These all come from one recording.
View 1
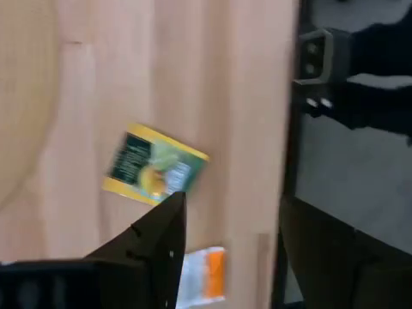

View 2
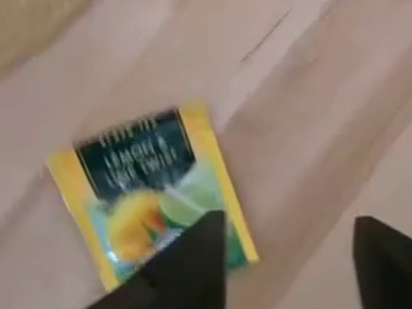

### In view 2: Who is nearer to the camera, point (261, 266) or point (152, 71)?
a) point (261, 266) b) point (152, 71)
b

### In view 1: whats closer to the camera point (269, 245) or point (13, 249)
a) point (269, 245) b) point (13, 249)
b

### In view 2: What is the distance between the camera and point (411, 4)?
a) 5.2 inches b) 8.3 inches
b

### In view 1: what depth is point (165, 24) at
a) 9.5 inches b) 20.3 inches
a

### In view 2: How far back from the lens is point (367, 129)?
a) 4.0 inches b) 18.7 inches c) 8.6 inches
c

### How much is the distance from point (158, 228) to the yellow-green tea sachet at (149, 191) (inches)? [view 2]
0.7 inches.

